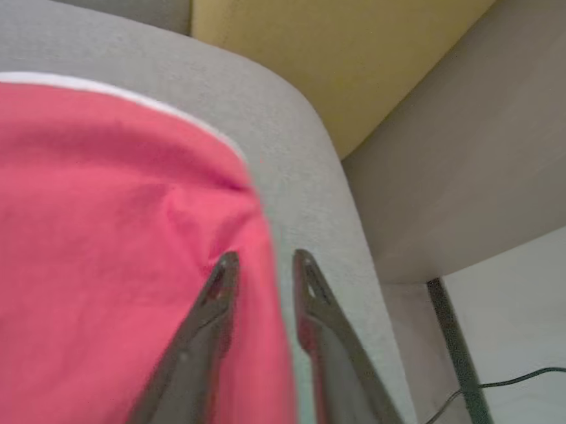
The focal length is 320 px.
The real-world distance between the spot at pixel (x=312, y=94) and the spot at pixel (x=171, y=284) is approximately 13.6 in.
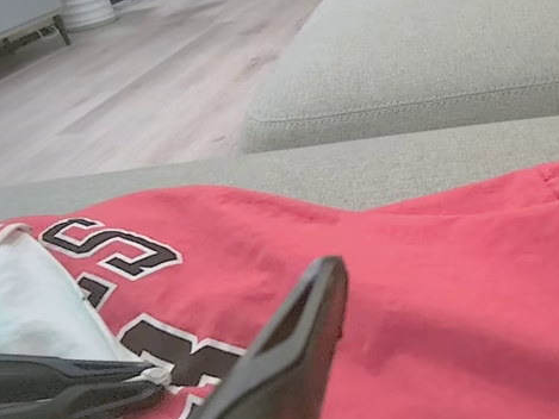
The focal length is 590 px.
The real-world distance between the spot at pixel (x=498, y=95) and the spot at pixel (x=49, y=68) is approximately 99.7 in.
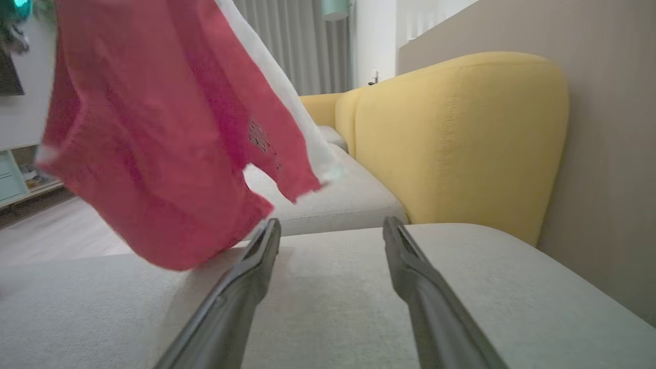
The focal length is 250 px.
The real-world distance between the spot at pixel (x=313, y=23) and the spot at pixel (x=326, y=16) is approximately 18.0 in.
